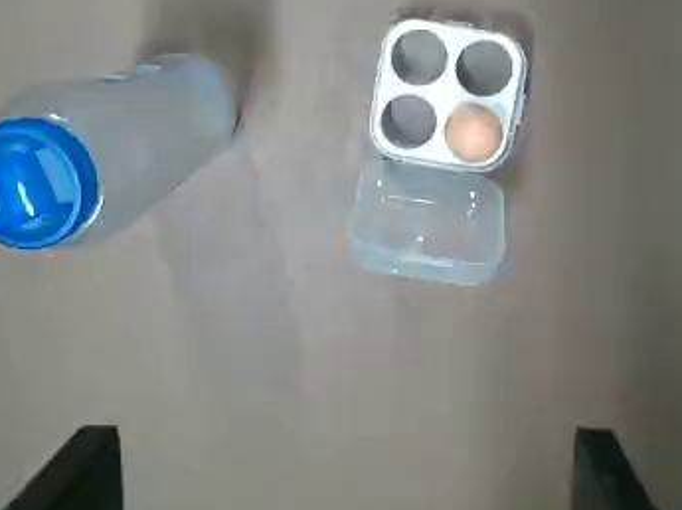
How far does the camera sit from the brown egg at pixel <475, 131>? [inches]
The brown egg at pixel <475, 131> sits about 21.3 inches away.
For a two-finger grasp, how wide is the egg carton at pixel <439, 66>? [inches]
It measures about 4.2 inches.
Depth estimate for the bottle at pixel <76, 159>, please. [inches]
I'd say 14.3 inches.
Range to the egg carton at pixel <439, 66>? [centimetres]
56.1 centimetres, roughly.
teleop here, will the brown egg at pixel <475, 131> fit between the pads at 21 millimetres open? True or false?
false
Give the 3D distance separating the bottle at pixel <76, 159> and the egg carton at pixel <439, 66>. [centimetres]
My estimate is 28.1 centimetres.
